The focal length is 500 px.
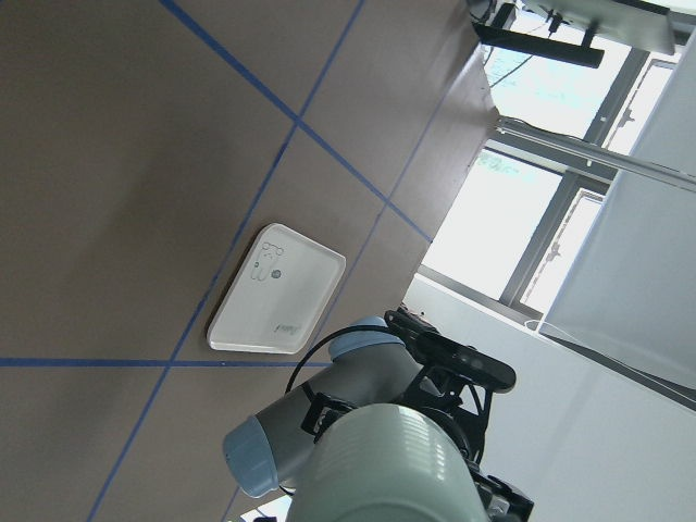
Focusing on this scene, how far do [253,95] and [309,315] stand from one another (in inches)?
20.86

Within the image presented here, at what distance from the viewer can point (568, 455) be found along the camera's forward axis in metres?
2.189

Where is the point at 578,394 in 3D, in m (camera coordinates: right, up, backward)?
(1.005, -0.573, -2.205)

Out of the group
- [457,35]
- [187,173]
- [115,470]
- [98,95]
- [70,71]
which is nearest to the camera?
[70,71]

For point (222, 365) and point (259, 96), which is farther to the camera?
point (222, 365)

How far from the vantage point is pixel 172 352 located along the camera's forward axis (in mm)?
757

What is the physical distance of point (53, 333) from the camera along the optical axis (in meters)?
0.570

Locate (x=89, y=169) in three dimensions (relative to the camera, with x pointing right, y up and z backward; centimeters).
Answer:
(-26.7, 9.7, -52.1)

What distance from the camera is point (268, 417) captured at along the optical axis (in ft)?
1.998

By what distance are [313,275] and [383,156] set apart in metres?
0.287

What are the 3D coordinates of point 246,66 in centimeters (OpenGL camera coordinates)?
(-12.8, 24.7, -63.6)

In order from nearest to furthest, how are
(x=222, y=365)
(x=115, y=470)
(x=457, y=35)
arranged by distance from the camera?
1. (x=115, y=470)
2. (x=222, y=365)
3. (x=457, y=35)

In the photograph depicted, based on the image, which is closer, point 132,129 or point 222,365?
point 132,129

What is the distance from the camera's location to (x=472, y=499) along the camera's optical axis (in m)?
0.264

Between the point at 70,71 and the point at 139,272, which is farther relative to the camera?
the point at 139,272

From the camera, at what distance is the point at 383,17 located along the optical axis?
83.2cm

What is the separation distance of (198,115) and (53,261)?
23.2 cm

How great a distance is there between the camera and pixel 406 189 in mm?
1215

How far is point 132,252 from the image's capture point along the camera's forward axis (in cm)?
61.3

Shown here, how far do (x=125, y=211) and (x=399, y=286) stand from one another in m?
0.997

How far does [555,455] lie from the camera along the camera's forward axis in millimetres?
2213

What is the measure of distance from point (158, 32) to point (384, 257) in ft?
2.786

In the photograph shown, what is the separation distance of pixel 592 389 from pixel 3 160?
2296mm
